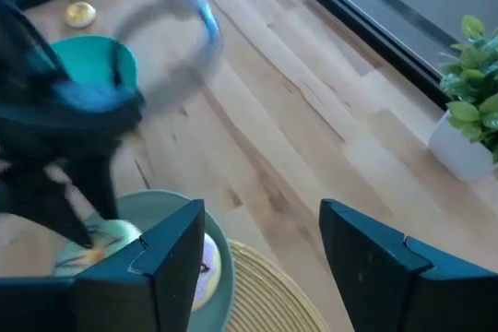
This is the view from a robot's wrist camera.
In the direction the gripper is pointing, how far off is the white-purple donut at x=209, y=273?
12.9 centimetres or so.
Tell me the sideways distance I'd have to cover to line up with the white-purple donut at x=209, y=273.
Roughly 3.9 centimetres left.
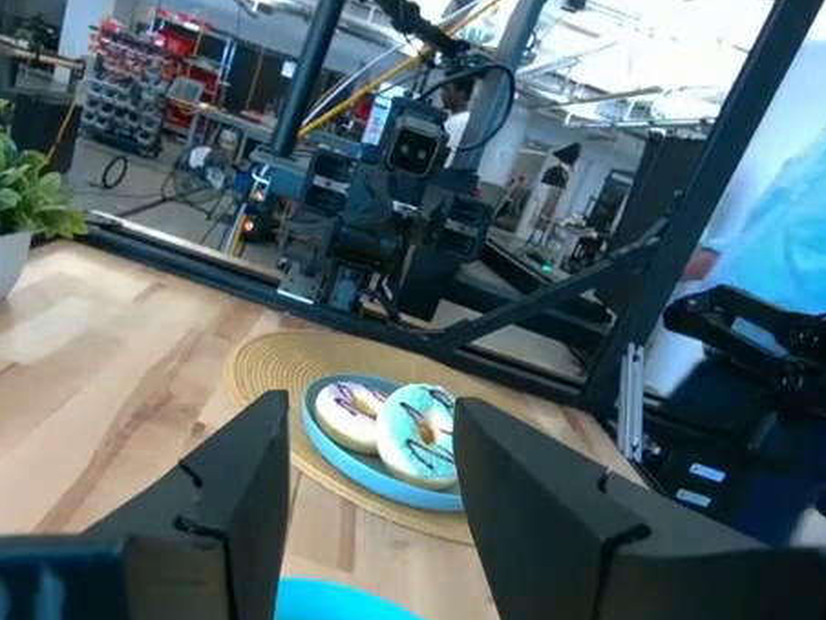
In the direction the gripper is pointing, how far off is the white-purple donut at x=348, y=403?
29.9 centimetres or so.
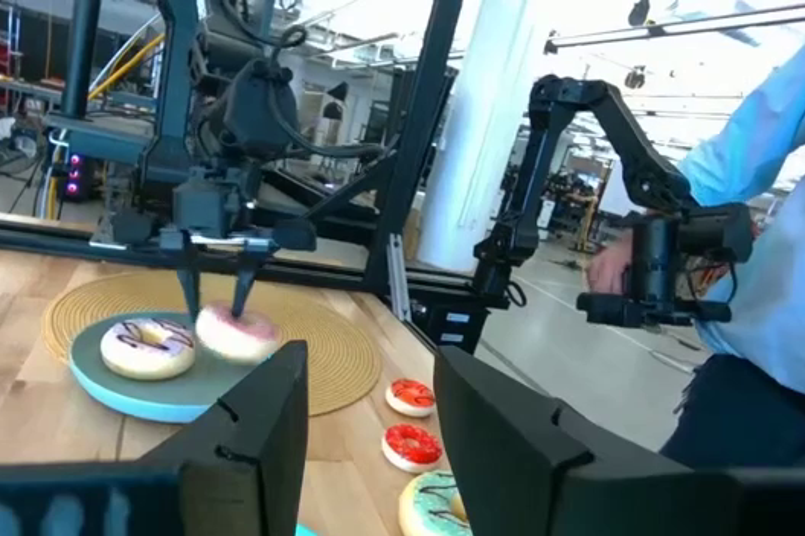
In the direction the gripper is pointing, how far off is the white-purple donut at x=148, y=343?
23.5 centimetres or so.
